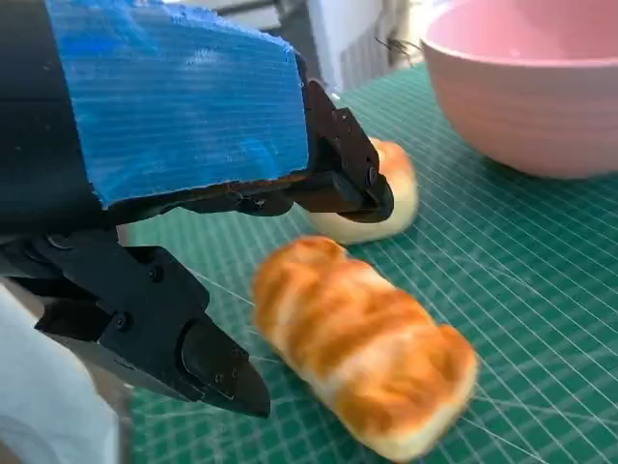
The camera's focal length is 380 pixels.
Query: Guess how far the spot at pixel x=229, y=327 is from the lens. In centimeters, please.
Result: ~22.1 centimeters
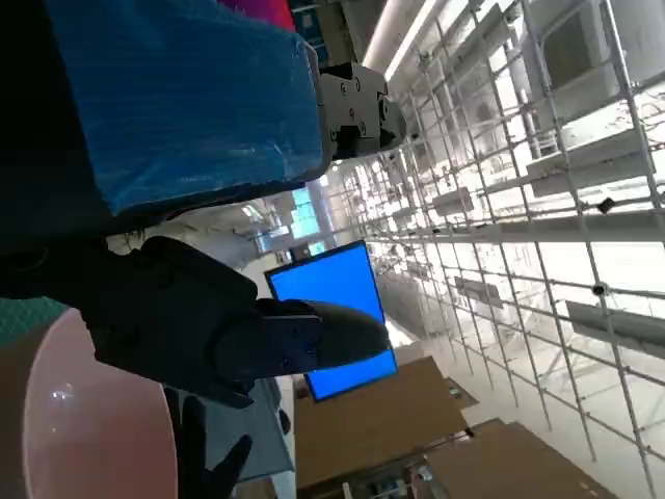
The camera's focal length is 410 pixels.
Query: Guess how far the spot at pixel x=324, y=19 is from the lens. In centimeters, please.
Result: ~555.3 centimeters
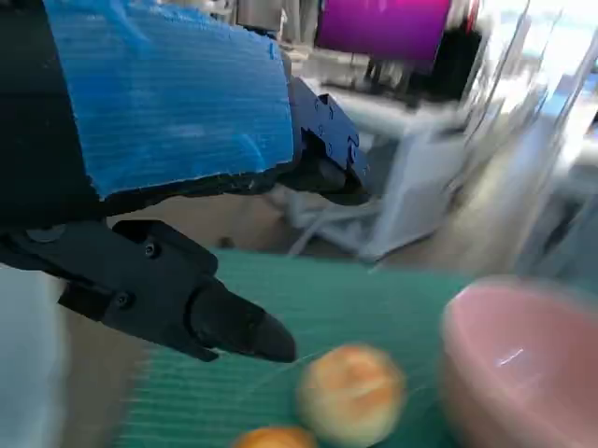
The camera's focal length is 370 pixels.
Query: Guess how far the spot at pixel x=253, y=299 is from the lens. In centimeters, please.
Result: ~41.4 centimeters
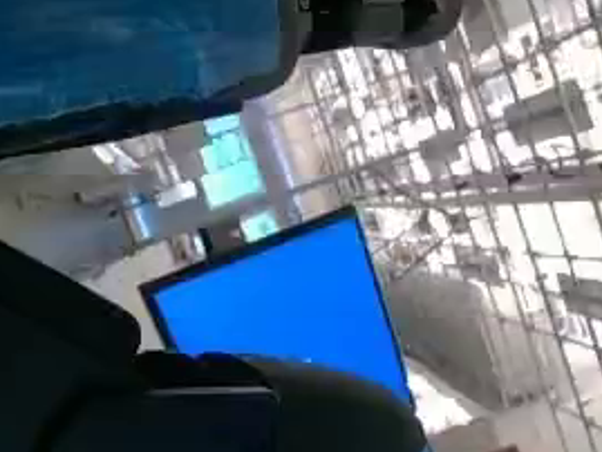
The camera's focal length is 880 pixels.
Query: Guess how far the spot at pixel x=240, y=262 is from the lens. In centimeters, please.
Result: ~134.9 centimeters
